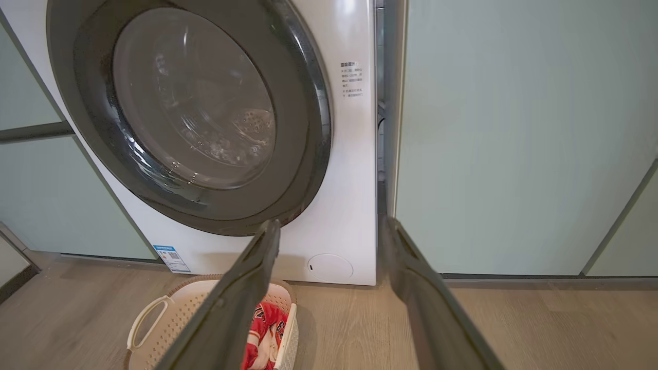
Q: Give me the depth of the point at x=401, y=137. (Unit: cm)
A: about 41 centimeters
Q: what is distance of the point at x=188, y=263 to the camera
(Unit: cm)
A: about 71 centimeters
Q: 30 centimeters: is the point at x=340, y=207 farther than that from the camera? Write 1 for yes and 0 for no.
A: 1
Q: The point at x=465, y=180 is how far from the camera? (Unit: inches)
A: about 18 inches
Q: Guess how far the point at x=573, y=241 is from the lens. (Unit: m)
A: about 0.50 meters
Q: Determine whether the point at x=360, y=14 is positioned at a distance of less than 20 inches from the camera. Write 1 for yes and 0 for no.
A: 1
